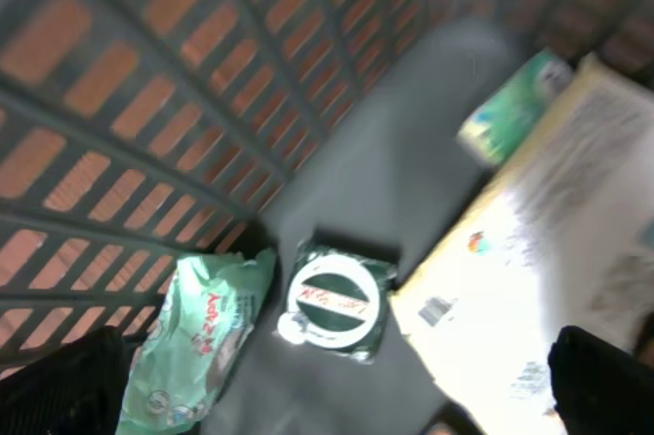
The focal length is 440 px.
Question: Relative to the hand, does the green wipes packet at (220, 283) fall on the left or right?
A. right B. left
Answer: B.

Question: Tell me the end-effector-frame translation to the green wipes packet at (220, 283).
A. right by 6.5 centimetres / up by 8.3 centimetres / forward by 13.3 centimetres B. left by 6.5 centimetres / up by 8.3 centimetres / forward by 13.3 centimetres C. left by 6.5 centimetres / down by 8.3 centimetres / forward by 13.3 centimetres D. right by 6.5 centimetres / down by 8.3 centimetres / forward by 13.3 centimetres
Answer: C.

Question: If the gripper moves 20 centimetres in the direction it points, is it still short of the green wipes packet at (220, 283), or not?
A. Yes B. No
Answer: B.

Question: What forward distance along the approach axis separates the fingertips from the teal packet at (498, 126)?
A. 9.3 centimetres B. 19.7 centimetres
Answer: B.

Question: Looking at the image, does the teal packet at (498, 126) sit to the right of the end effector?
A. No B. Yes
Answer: B.

